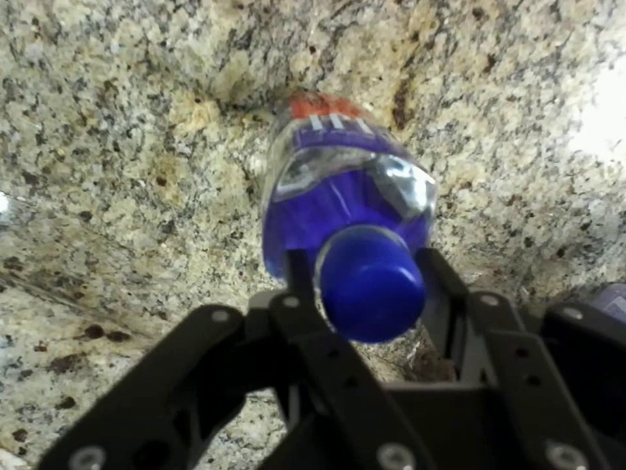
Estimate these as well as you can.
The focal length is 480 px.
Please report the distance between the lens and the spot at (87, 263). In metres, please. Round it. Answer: 0.28 metres.
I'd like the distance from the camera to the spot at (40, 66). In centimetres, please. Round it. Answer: 27 centimetres.
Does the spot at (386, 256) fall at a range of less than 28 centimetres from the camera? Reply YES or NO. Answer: YES.
